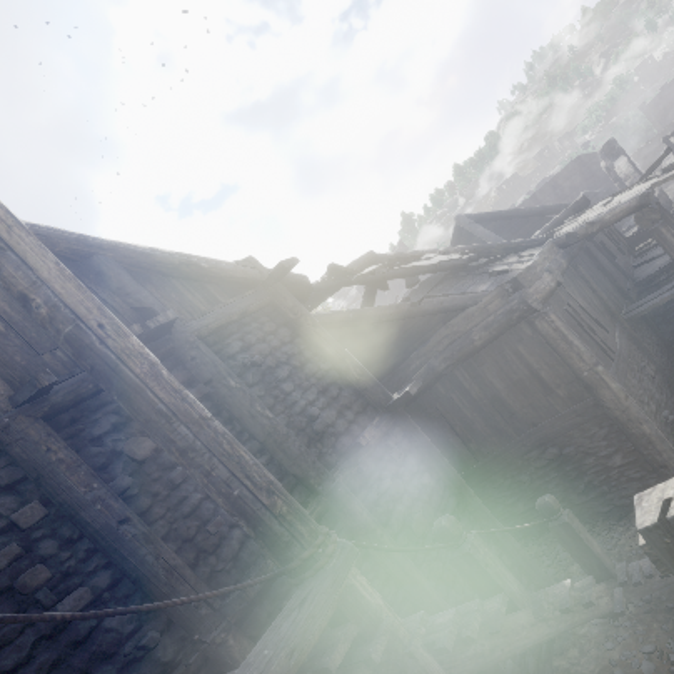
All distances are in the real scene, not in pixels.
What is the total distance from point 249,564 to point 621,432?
7.91 meters

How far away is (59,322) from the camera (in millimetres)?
3778

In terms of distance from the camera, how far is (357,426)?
8.43m

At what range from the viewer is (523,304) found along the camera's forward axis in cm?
1049

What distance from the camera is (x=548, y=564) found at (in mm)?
10175

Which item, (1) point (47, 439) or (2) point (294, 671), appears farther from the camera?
(1) point (47, 439)

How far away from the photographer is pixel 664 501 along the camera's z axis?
2.24m

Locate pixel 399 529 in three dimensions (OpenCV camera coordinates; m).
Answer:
(0.93, 2.83, 7.50)

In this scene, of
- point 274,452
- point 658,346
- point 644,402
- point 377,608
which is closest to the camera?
point 377,608

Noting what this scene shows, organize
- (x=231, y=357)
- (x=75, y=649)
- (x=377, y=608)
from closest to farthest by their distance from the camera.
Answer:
(x=377, y=608)
(x=75, y=649)
(x=231, y=357)

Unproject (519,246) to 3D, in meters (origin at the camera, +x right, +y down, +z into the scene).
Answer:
(5.04, -2.43, 14.75)

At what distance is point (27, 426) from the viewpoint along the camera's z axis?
5.25 m

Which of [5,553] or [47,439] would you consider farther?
[47,439]

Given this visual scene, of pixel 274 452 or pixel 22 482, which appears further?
pixel 274 452

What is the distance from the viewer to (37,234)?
6.76 m

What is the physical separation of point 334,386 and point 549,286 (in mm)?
5895

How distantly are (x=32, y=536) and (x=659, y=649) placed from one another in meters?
8.19

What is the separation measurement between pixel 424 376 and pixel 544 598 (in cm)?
731

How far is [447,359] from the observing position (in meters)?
11.6

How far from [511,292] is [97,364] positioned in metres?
9.20

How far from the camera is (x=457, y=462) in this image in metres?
12.2

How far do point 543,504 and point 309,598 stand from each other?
4105mm

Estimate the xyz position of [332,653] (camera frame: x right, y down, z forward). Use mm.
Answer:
(-25, 2040, 3232)
